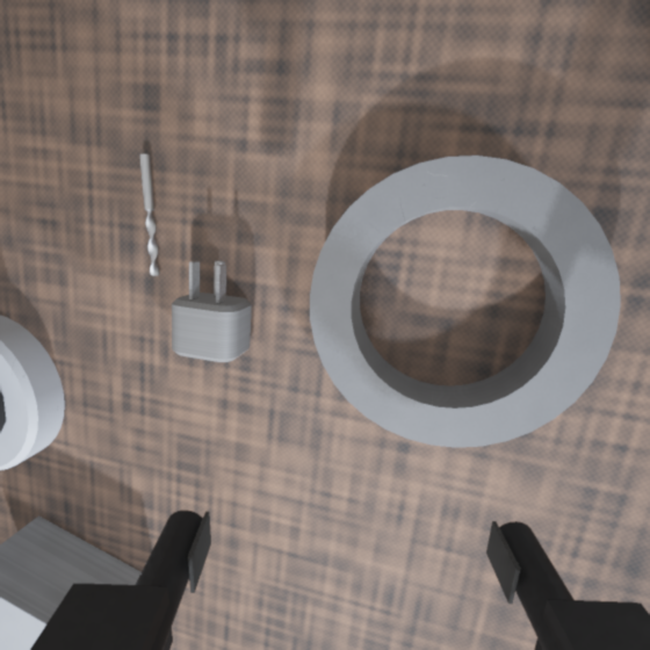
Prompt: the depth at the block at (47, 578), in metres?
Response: Approx. 0.23 metres

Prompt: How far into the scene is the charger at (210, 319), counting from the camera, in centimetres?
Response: Approx. 17 centimetres

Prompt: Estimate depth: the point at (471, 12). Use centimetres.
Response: Approx. 15 centimetres

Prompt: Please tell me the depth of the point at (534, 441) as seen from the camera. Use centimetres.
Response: Approx. 18 centimetres

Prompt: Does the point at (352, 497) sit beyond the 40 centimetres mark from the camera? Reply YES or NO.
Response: NO

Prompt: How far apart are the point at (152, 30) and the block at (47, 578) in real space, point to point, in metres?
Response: Approx. 0.29 metres

